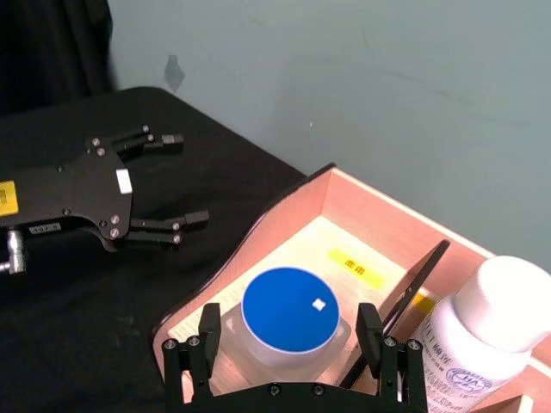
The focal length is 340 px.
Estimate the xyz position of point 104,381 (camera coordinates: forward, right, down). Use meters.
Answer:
(0.272, -0.137, 0.142)

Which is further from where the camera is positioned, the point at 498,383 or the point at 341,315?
the point at 341,315

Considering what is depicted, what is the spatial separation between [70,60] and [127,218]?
66.9 cm

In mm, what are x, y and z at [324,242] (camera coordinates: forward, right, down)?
(299, 45, 31)

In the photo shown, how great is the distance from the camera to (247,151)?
0.555m

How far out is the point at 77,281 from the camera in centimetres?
34.1

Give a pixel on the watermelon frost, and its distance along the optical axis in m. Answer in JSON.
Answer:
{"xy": [482, 336], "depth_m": 0.146}

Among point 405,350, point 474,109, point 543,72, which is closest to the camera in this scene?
point 405,350

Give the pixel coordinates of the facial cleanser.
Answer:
(288, 312)

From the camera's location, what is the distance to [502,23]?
0.287 meters

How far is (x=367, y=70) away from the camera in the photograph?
15.26 inches

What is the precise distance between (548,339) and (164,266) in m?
0.335

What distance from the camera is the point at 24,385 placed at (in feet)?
0.872

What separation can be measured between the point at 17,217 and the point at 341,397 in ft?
0.737

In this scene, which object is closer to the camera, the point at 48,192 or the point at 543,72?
the point at 48,192

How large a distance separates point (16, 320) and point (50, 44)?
638 millimetres

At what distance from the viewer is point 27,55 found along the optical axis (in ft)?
2.391

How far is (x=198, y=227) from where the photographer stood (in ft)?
0.869

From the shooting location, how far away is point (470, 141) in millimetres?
345
